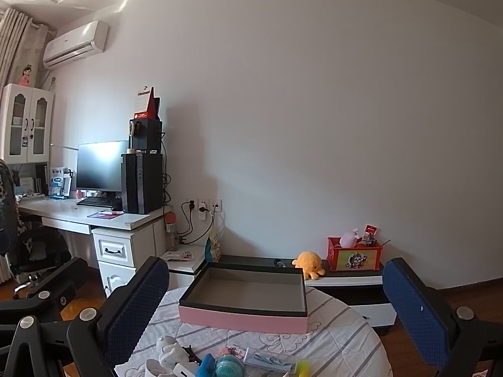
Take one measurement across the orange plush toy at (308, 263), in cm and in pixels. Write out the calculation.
Actual span ≈ 18.2 cm
Edges: (300, 253), (319, 277)
Apparent span = √((319 − 300)² + (277 − 253)²) = 31 px
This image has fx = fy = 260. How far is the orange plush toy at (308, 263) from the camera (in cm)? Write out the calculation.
Distance from the camera = focal length × actual span ÷ apparent span = 260 × 18.2 ÷ 31 = 152.6 cm
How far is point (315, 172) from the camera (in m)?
1.695
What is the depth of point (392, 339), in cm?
131.5
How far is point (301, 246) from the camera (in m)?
1.735
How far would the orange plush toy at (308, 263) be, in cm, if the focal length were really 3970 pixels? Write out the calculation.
Distance from the camera = focal length × actual span ÷ apparent span = 3970 × 18.2 ÷ 31 = 2330.8 cm
